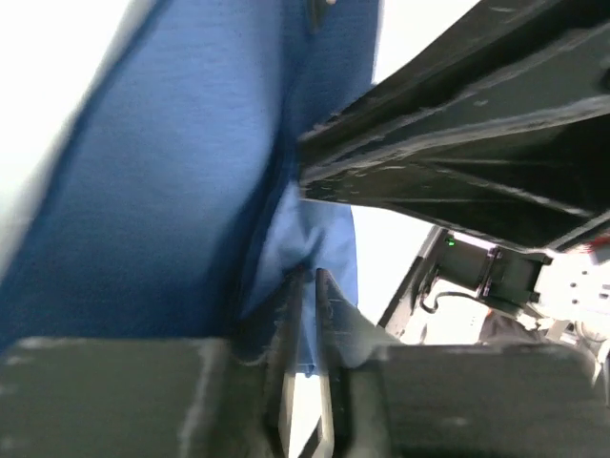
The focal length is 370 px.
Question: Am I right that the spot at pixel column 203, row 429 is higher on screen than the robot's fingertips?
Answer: No.

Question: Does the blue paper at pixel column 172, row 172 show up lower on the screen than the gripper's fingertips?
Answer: No.

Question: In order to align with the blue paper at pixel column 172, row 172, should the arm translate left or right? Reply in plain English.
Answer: From the hand's current position, the blue paper at pixel column 172, row 172 is to the left.

